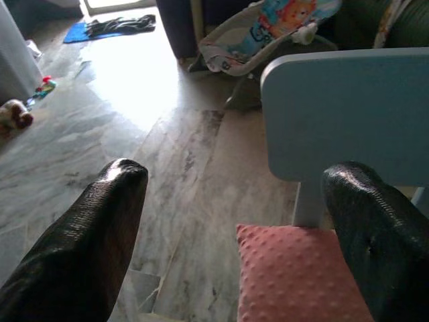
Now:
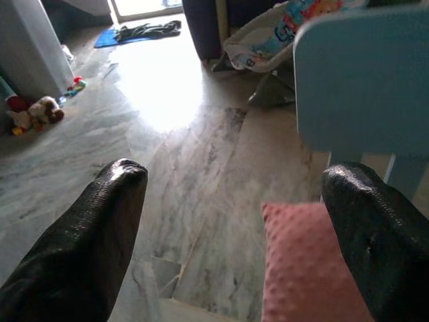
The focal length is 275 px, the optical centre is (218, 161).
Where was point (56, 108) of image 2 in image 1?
[24, 112]
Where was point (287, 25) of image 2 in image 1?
[262, 25]
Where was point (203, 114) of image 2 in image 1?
[180, 117]
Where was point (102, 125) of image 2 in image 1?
[75, 130]
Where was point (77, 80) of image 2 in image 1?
[46, 80]
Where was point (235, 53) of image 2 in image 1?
[210, 55]
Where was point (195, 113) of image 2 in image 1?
[171, 116]
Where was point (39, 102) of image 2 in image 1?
[4, 106]
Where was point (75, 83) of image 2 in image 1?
[44, 83]
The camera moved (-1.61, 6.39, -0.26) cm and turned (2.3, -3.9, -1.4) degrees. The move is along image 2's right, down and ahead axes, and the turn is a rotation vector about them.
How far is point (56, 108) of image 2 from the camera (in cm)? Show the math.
In image 1: (24, 112)
Lens distortion: small
Without the rotation = (24, 112) rotated by (-2.3, 3.9, 1.4) degrees = (53, 121)
Disparity in y = 121 − 108 = 13 px
Pixels from centre = 121 − 161 = -40 px
Depth = (focal length × move down − pixels from centre × move ahead) / disparity = (275 × 6.39 − (-40) × (-0.26)) / 13 = (1757.25 − 10.4) / 13 = 1746.85 / 13 = 134.4 cm
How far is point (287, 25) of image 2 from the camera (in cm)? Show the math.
In image 1: (262, 25)
Lens distortion: small
Without the rotation = (262, 25) rotated by (-2.3, 3.9, 1.4) degrees = (284, 38)
Disparity in y = 38 − 25 = 13 px
Pixels from centre = 38 − 161 = -123 px
Depth = (focal length × move down − pixels from centre × move ahead) / disparity = (275 × 6.39 − (-123) × (-0.26)) / 13 = (1757.25 − 31.98) / 13 = 1725.27 / 13 = 132.7 cm
